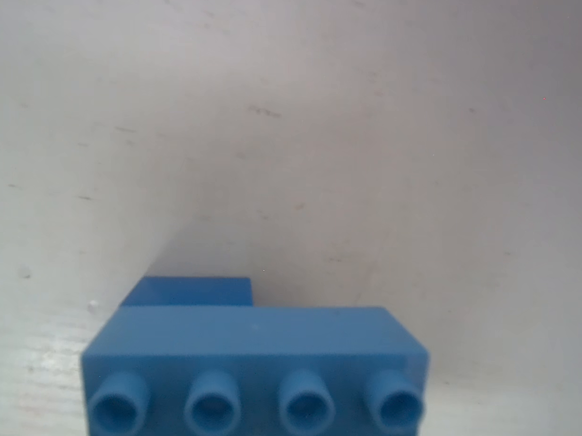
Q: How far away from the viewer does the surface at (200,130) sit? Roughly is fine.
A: 82 mm
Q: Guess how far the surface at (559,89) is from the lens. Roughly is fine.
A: 106 mm
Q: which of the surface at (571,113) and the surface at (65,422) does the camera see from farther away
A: the surface at (571,113)
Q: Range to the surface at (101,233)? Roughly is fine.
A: 79 mm
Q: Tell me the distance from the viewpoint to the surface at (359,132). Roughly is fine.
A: 93 mm
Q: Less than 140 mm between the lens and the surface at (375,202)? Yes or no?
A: yes
